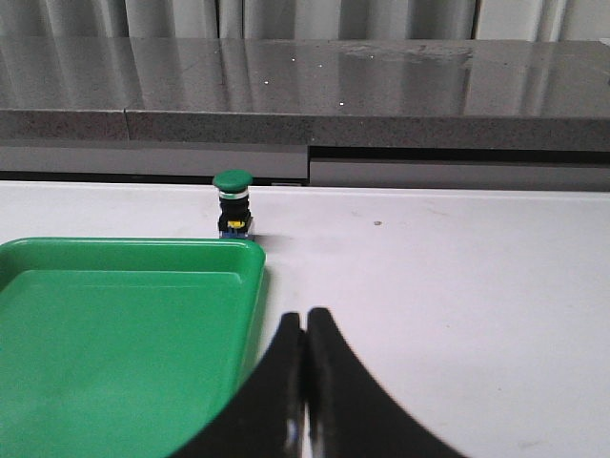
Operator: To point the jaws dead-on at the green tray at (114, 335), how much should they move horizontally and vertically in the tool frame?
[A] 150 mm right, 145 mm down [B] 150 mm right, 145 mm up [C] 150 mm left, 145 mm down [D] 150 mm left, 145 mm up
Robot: C
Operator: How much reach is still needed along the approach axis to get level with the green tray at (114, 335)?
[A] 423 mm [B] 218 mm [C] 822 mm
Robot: B
